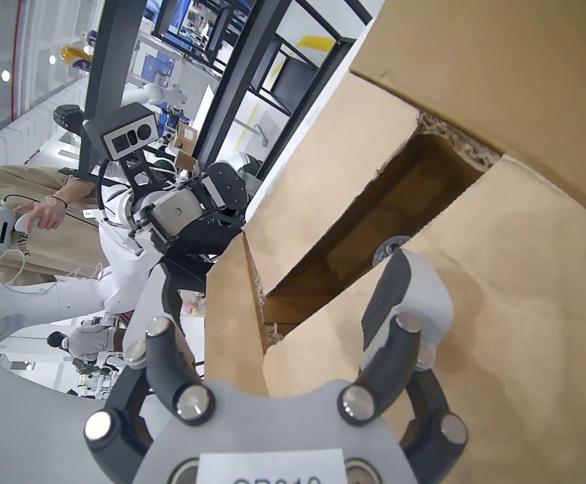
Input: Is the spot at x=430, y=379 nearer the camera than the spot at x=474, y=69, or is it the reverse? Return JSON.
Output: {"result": "spot at x=430, y=379"}
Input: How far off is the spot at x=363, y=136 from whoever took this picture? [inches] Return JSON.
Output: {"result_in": 6.7}
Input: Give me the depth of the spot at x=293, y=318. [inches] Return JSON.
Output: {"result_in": 10.6}
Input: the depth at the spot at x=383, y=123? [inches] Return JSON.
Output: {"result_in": 6.2}
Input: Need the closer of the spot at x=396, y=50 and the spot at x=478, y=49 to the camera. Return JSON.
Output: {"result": "spot at x=478, y=49"}
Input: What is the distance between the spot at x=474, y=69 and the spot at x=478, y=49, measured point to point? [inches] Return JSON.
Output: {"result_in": 0.5}
